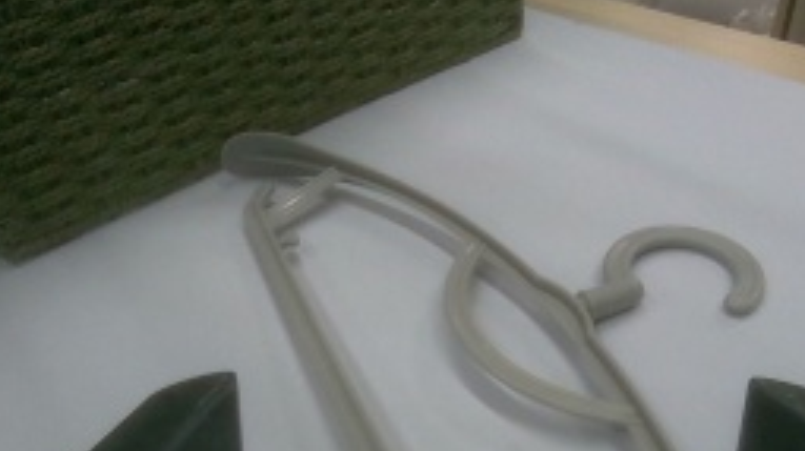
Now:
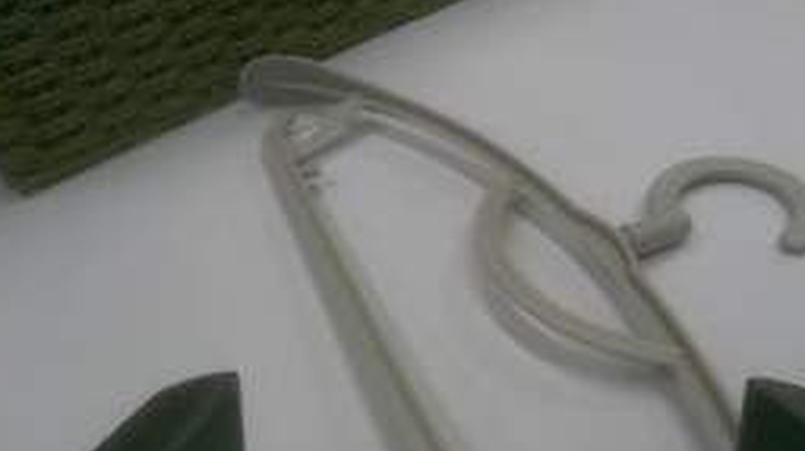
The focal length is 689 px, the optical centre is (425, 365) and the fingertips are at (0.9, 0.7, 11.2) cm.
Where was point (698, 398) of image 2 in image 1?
out of view
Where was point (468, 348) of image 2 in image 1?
[438, 409]
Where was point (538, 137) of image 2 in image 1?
[501, 207]
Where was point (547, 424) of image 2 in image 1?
out of view
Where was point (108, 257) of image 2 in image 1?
[95, 324]
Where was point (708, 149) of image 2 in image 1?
[658, 219]
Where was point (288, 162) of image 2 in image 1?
[268, 232]
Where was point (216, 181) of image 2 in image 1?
[198, 250]
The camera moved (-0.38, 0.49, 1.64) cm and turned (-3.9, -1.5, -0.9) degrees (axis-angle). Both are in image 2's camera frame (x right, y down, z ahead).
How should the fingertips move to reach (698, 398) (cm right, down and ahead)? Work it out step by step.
Match in image 1: out of view, so can't triangulate
Estimated depth ≈ 21.1 cm
Right of the camera = (x - centre x) × depth / focal length = (698 - 425) × 21.1 / 689 = 8.4 cm
Down from the camera = (y - centre y) × depth / focal length = (398 - 365) × 21.1 / 689 = 1.0 cm
From the fingertips = (right, down, depth) - fingertips = (8.4, 1.0, 21.1) - (0.9, 0.7, 11.2) = (7.5, 0.3, 9.9) cm
If I closed now, would that point be between the fingertips? no
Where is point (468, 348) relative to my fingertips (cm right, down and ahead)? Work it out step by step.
Match in image 1: (438, 409)
Lens distortion: small
With the camera's turn undone = (438, 409) rotated by (3.9, 1.5, 0.9) degrees = (456, 362)
Disparity in y = 362 - 348 = 14 px
Pixels from centre = 362 - 365 = -3 px
Depth = (focal length × move down - pixels from centre × move ahead) / disparity = (689 × 0.49 - (-3) × 1.64) / 14 = (337.61 - (-4.92)) / 14 = 342.53 / 14 = 24.5 cm
Right of the camera = (x - centre x) × depth / focal length = (468 - 425) × 24.5 / 689 = 1.5 cm
Down from the camera = (y - centre y) × depth / focal length = (348 - 365) × 24.5 / 689 = -0.6 cm
From the fingertips = (right, down, depth) - fingertips = (1.5, -0.6, 24.5) - (0.9, 0.7, 11.2) = (0.6, -1.3, 13.3) cm
If I closed now, would that point be between the fingertips? no
